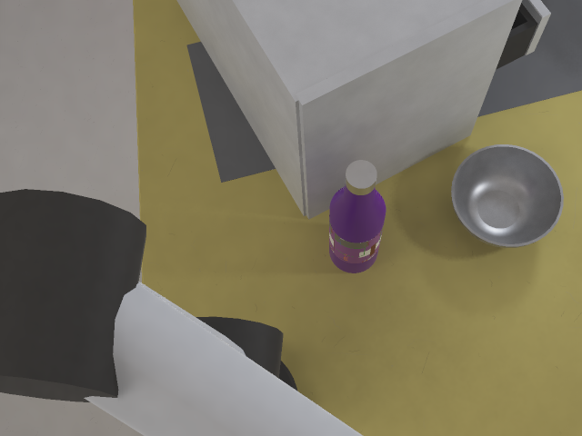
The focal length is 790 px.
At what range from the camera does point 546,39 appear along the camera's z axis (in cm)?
106.1

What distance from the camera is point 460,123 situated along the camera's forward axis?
0.96 meters

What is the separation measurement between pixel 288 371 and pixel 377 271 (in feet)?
0.55

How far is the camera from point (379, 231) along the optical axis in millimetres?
851

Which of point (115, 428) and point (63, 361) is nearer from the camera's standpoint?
point (63, 361)

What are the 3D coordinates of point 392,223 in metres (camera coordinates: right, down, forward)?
(0.126, 0.007, 0.979)

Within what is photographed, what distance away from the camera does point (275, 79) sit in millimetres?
743

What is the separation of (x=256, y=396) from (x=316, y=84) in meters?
0.33

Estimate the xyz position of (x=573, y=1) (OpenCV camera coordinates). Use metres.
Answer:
(0.387, -0.297, 1.081)

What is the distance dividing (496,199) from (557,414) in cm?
26.5

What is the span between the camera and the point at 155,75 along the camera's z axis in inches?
42.03

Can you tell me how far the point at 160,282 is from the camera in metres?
0.96

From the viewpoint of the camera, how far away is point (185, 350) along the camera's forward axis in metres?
0.48

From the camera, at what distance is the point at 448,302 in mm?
941

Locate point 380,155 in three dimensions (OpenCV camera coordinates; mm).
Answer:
(104, -72, 918)

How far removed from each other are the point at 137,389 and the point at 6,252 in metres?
0.11

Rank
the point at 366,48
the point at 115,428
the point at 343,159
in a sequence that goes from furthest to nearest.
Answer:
the point at 115,428 > the point at 343,159 > the point at 366,48

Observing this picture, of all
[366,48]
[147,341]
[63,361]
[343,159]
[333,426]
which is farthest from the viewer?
[343,159]

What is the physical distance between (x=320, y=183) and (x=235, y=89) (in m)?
0.20

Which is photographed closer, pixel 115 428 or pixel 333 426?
pixel 333 426

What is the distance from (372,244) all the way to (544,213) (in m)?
0.23

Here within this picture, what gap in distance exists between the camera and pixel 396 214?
98.3 centimetres

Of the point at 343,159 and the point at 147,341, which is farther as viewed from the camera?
the point at 343,159
